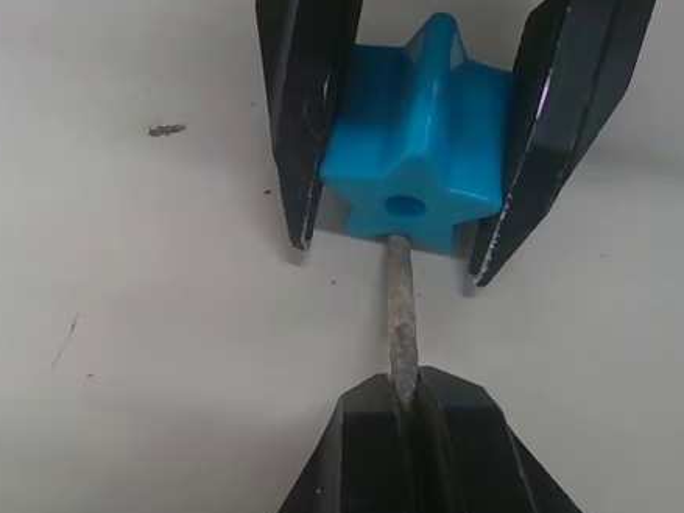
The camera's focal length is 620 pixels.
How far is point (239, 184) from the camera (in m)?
0.123
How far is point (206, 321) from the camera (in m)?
0.113
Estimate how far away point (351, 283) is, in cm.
11.7
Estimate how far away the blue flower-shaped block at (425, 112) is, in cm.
10.5
